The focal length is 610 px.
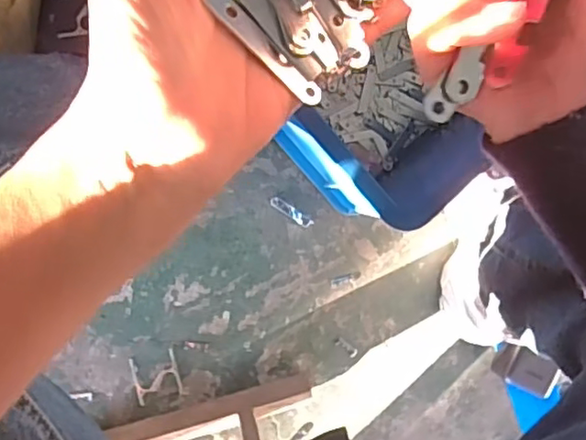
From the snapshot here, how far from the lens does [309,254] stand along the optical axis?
27.12 inches

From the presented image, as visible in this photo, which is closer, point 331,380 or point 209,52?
point 209,52

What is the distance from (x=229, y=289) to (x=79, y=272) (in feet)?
1.62

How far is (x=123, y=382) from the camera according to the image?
26.41 inches

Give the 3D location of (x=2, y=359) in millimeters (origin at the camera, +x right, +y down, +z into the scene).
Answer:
(-88, 42, 186)

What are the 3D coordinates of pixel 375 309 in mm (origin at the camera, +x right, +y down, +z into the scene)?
(94, 102, 699)

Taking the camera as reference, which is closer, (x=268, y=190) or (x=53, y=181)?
(x=53, y=181)

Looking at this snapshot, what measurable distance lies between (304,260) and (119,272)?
49.4 centimetres

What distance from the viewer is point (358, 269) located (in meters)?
0.70

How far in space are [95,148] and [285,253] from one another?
507mm

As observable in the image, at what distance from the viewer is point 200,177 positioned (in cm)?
19.6

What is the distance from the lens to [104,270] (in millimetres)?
196

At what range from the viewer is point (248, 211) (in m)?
0.68

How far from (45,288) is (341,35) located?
0.418 ft

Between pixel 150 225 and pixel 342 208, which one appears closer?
pixel 150 225

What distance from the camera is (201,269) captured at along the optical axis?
67.5 centimetres

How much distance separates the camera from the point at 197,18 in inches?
7.64

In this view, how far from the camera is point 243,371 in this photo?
0.69m

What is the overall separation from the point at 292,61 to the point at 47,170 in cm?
8.6

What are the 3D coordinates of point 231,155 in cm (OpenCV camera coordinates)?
(-2.0, -2.1, 19.8)

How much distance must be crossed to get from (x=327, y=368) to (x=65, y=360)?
0.29 m
